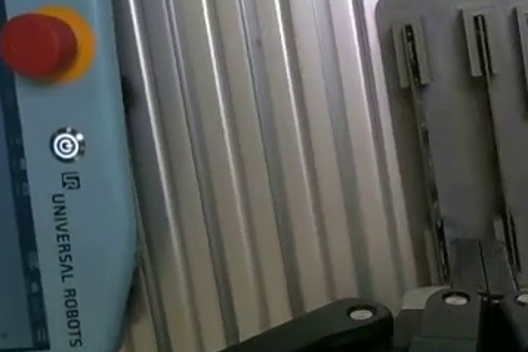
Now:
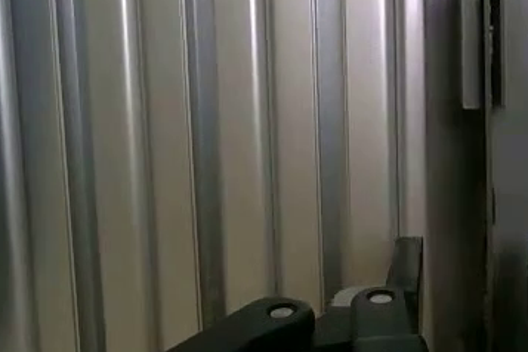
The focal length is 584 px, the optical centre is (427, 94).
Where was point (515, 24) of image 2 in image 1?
[428, 39]
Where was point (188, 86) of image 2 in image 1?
[254, 97]
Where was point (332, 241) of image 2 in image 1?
[345, 174]
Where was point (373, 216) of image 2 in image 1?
[366, 156]
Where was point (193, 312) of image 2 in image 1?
[272, 225]
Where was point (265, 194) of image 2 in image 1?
[304, 152]
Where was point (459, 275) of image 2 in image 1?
[418, 183]
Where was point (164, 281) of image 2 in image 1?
[254, 209]
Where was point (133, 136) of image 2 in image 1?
[227, 129]
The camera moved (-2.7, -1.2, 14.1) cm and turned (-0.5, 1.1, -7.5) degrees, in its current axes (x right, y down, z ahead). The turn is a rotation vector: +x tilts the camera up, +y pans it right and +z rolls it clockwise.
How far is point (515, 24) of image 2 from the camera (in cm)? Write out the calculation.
Same point in image 1: (428, 39)
Lens distortion: small
With the camera's turn undone = (428, 39) rotated by (0.5, -1.1, 7.5) degrees = (424, 34)
Disparity in x = 424 - 515 = -91 px
Pixels from centre = 424 - 427 = -3 px
Depth = (focal length * move right - pixels from centre * move ahead) / disparity = (584 * (-2.7) - (-3) * 14.1) / (-91) = (-1576.8 - (-42.3)) / (-91) = -1534.5 / (-91) = 16.9 cm
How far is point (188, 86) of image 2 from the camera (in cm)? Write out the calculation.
Same point in image 1: (254, 97)
Lens distortion: small
With the camera's turn undone = (254, 97) rotated by (0.5, -1.1, 7.5) degrees = (243, 68)
Disparity in x = 243 - 188 = 55 px
Pixels from centre = 243 - 427 = -184 px
Depth = (focal length * move right - pixels from centre * move ahead) / disparity = (584 * (-2.7) - (-184) * 14.1) / 55 = (-1576.8 - (-2594.4)) / 55 = 1017.6 / 55 = 18.5 cm
